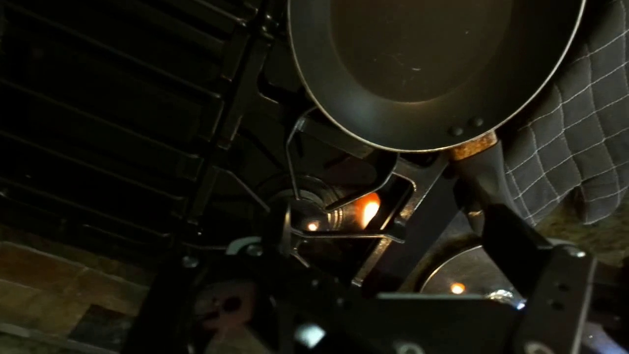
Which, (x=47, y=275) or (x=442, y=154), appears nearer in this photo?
(x=442, y=154)

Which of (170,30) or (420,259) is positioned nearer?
(170,30)

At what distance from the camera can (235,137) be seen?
14.40 inches

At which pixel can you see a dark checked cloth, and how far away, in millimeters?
(570, 138), 374 millimeters

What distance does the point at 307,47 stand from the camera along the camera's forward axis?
265 millimetres

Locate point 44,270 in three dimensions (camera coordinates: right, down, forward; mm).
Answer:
(-333, 112, 441)

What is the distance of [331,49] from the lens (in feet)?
0.941

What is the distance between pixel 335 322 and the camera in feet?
0.258

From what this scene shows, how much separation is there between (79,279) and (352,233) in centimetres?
35.0

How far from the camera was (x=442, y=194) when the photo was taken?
417mm

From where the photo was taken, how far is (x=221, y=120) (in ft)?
1.143

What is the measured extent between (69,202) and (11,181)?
0.184 ft

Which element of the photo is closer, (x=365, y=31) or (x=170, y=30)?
(x=365, y=31)

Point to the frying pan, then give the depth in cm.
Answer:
(422, 59), 29.5 cm

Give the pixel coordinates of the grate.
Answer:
(344, 236)

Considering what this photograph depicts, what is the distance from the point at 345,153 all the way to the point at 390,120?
0.302ft

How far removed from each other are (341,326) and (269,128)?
1.003 ft

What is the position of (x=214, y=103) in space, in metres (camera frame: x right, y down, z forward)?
(-0.097, -0.070, 0.340)

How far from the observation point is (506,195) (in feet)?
0.991

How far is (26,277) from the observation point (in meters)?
0.426
